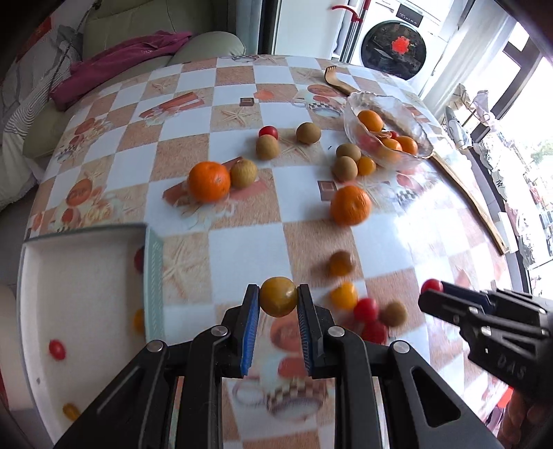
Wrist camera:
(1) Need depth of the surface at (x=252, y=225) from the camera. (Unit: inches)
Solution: 7 inches
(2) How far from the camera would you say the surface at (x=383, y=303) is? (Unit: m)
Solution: 0.17 metres
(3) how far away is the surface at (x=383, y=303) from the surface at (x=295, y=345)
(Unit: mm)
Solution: 88 millimetres
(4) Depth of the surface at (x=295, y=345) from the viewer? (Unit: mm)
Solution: 152 millimetres
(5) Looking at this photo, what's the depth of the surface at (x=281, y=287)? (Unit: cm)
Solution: 11 centimetres
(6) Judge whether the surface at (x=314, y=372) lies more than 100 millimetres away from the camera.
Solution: no
